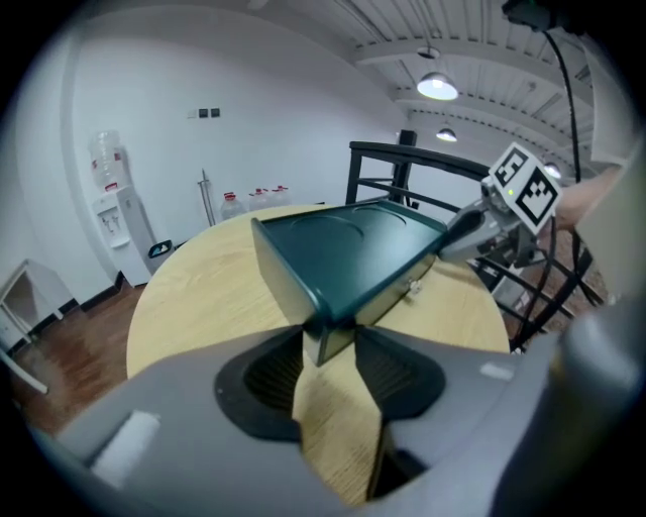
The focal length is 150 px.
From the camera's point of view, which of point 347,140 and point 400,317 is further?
point 347,140

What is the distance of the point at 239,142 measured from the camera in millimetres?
1237

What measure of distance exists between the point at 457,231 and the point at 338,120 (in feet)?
9.034

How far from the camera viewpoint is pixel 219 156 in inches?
45.82

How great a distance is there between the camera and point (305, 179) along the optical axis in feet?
6.818

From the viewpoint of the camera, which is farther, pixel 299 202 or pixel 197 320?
pixel 299 202

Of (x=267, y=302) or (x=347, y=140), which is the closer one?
(x=267, y=302)

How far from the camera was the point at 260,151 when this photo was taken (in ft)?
4.742

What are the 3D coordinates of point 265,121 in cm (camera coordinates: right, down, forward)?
(-63.8, -149.0, 129.2)

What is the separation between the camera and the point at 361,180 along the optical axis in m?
0.853

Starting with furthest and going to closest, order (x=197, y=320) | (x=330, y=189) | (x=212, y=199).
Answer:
(x=330, y=189) → (x=212, y=199) → (x=197, y=320)

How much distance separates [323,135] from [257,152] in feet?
3.544

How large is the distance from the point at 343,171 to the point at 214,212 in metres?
2.249

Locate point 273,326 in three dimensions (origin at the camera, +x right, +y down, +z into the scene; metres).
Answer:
(-0.051, 0.072, 0.141)

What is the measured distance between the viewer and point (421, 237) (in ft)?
0.563

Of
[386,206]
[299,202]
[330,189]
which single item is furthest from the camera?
[330,189]

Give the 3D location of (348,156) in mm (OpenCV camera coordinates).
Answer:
(467, -1862, 2504)

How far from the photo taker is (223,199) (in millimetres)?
1405

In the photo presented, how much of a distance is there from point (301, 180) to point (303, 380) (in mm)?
2292

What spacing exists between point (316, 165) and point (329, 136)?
1.707 ft

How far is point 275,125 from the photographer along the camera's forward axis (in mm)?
1385

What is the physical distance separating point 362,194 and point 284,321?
3.329m

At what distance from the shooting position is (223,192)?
54.02 inches
